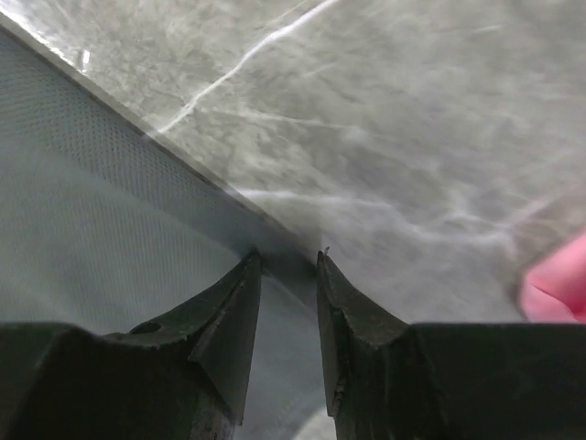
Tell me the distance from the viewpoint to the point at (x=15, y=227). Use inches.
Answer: 5.2
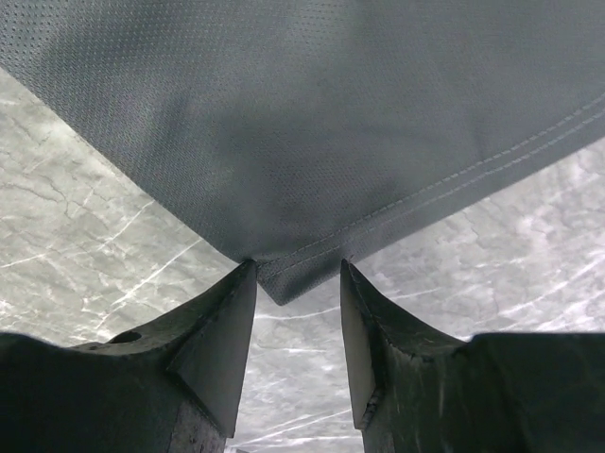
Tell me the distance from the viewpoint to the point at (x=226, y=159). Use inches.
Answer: 4.7
